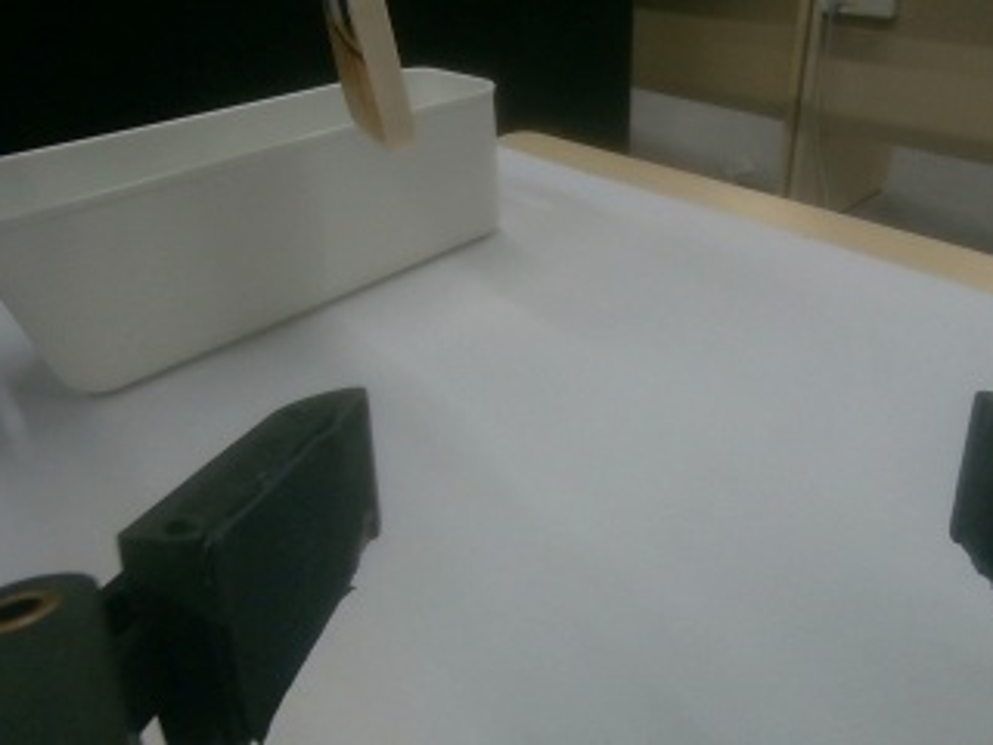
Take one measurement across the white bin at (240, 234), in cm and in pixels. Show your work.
Actual size ≈ 26.9 cm
Opposite edges: (0, 298), (491, 80)
Size in pixels = √((491 − 0)² + (298 − 80)²) = 537 px
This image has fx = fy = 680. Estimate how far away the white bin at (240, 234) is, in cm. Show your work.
Distance from the camera = focal length × actual size / size in pixels = 680 × 26.9 / 537 = 34.1 cm
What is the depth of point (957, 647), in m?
0.205
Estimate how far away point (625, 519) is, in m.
0.251
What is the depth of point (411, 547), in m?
0.244
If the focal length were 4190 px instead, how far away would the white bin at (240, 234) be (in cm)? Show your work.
Distance from the camera = focal length × actual size / size in pixels = 4190 × 26.9 / 537 = 209.9 cm
